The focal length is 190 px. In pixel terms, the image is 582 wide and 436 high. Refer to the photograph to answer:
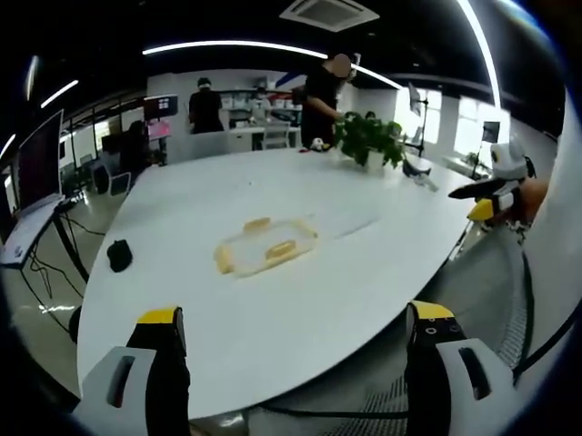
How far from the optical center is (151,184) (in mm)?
669

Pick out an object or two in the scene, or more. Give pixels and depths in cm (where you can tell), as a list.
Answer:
- clear container [265,245]
- white table [300,300]: 26.6 cm

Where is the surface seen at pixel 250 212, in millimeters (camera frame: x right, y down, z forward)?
(-116, -17, 487)

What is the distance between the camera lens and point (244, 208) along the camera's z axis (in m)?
0.504

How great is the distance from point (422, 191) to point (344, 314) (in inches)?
29.33

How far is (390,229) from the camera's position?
444mm

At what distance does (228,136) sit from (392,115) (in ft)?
19.886

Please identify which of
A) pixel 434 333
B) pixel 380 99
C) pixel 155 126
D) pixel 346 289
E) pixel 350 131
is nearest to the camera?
pixel 434 333

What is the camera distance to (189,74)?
3.211 meters

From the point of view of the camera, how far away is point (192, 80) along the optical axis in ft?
10.907

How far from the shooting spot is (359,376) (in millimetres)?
164

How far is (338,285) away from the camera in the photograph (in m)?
0.292

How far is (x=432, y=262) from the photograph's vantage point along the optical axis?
1.085ft

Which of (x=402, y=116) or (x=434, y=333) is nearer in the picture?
(x=434, y=333)

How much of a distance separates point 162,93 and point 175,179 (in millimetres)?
4588

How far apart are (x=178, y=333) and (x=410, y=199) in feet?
2.470

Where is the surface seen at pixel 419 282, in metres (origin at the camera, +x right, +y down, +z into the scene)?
(0.227, 0.118, 0.287)

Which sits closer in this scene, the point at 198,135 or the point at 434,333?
the point at 434,333
